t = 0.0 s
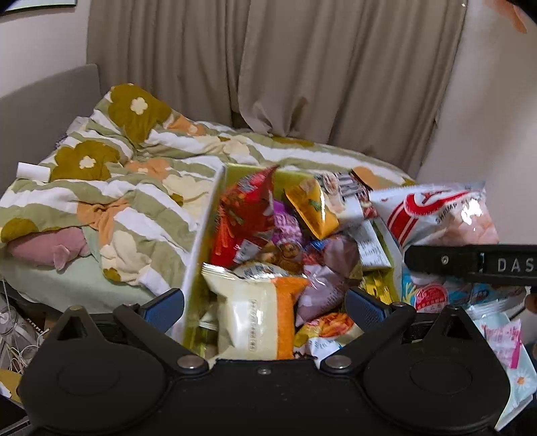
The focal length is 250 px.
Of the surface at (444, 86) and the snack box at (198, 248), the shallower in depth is the snack box at (198, 248).
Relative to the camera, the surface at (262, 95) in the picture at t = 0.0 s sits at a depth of 114.9 cm.
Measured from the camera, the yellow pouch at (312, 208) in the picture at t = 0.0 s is 30.7 cm away.
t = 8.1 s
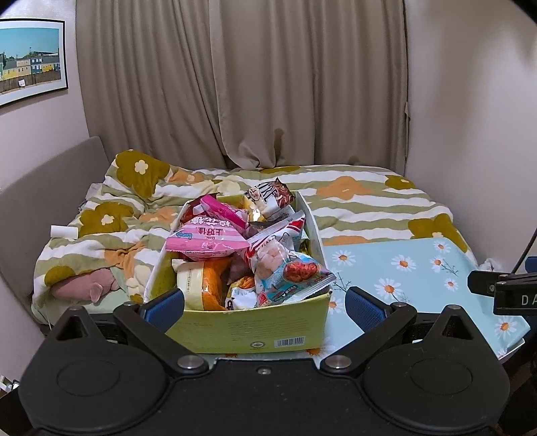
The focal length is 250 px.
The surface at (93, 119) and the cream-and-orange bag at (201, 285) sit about 161.6 cm from each other.
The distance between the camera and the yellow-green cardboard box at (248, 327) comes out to 29.0 cm.
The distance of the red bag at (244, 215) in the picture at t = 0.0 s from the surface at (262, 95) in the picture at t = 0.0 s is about 113.1 cm.
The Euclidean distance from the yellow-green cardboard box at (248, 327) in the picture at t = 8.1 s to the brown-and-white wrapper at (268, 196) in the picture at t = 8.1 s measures 24.8 cm.
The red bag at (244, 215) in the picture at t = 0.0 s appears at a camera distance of 25.1 cm.
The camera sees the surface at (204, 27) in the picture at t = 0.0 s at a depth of 90.1 cm.
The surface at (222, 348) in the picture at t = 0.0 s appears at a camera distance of 18.8 cm.
